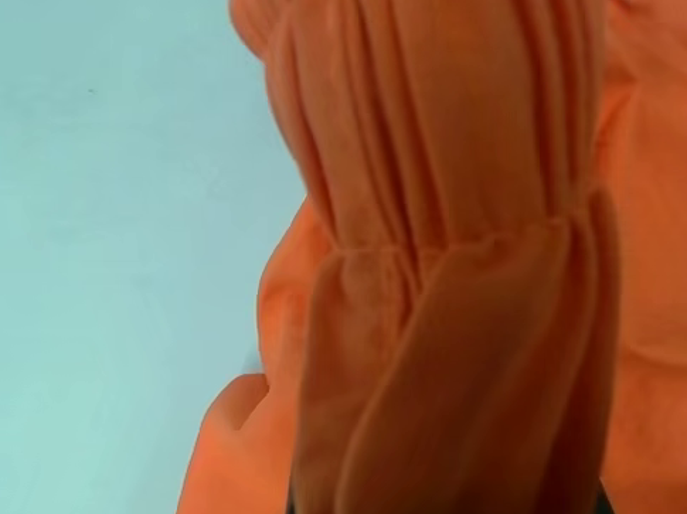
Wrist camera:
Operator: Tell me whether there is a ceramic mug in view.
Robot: No, there's no mug.
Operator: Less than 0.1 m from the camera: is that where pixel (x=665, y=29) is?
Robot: no
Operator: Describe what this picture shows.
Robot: A close-up of gathered orange fabric with a stitched seam, bunched up in front of a plain pale blue-green surface.
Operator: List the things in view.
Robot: Orange fabric, pale blue-green surface
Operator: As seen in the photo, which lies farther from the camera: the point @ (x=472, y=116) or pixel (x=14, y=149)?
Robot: pixel (x=14, y=149)
